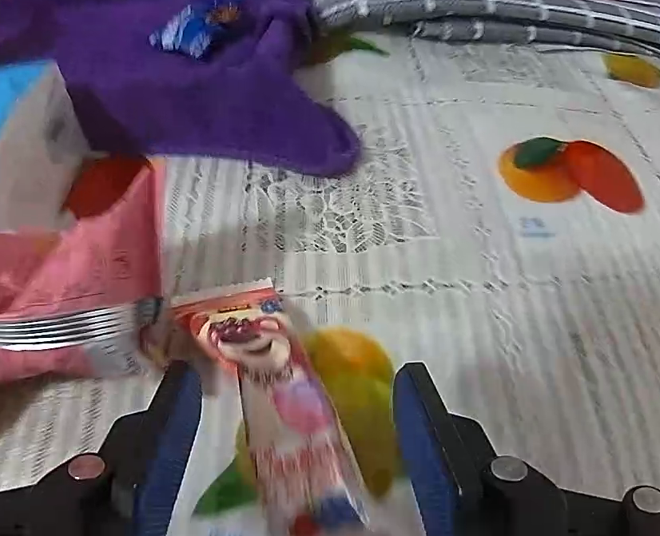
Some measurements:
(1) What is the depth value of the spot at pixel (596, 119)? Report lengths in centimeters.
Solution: 25.0 centimeters.
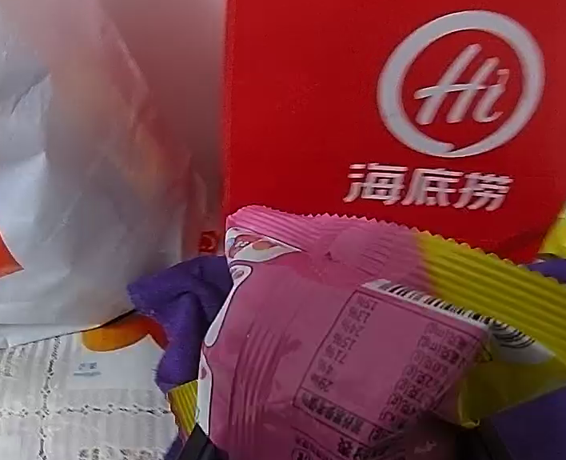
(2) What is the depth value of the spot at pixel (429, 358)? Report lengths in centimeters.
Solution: 8.1 centimeters.
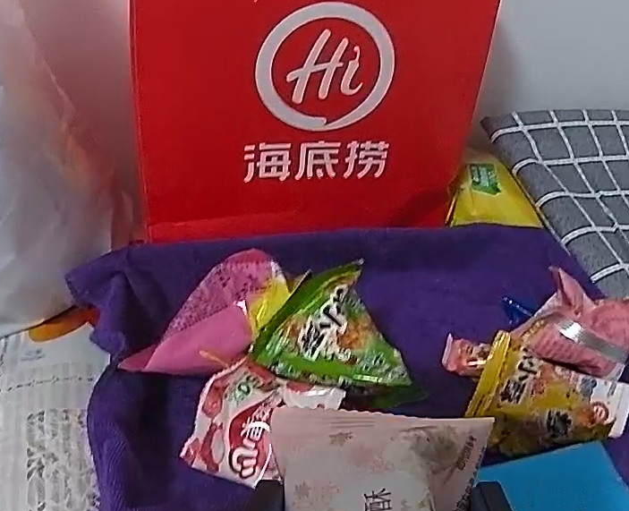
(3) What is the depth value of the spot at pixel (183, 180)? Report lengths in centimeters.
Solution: 34.4 centimeters.
